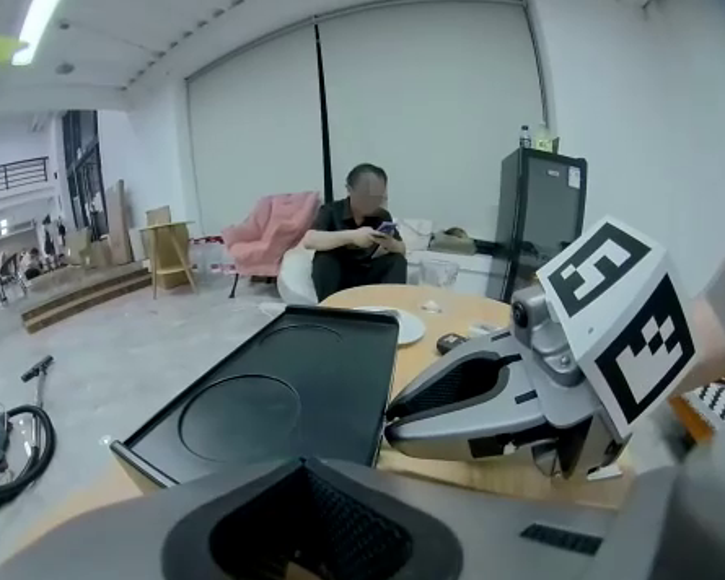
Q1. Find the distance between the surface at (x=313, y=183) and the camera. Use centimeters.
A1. Estimated at 222.3 centimeters.

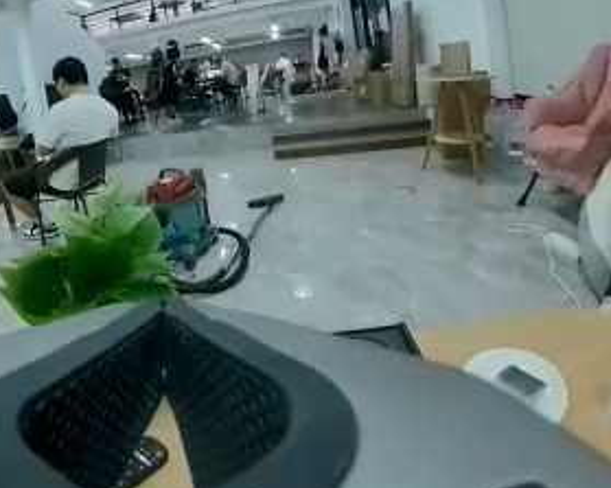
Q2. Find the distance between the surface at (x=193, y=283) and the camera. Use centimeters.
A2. Estimated at 146.1 centimeters.

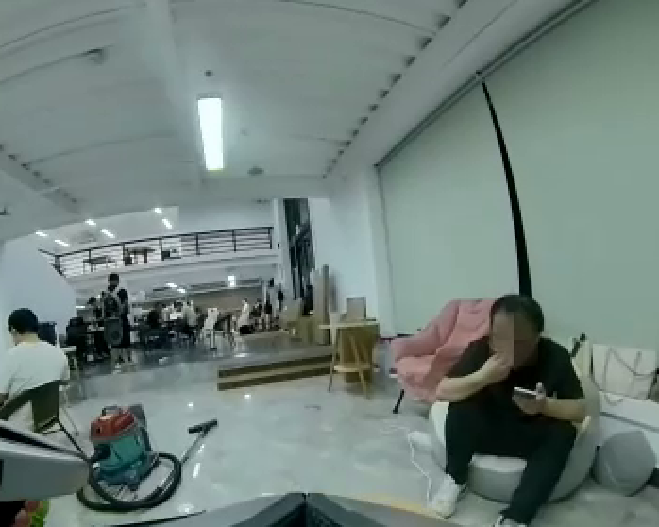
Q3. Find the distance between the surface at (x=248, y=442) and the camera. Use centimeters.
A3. Estimated at 164.6 centimeters.

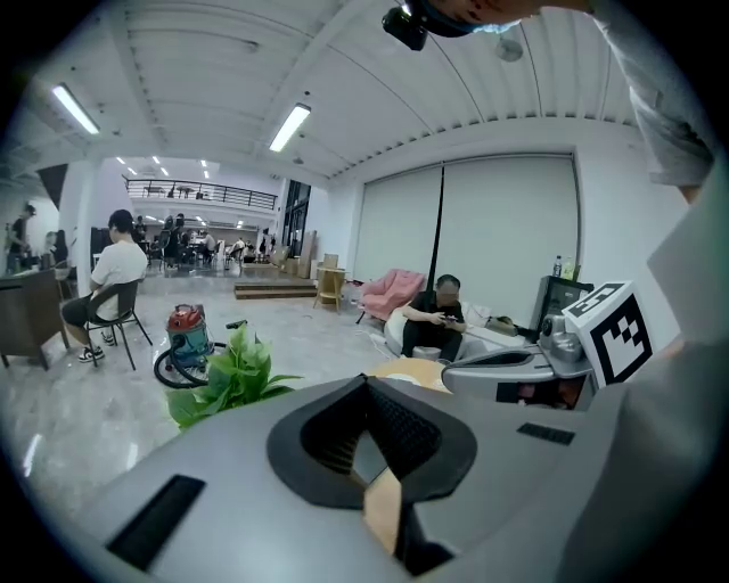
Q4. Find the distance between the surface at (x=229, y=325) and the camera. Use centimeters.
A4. Estimated at 169.9 centimeters.

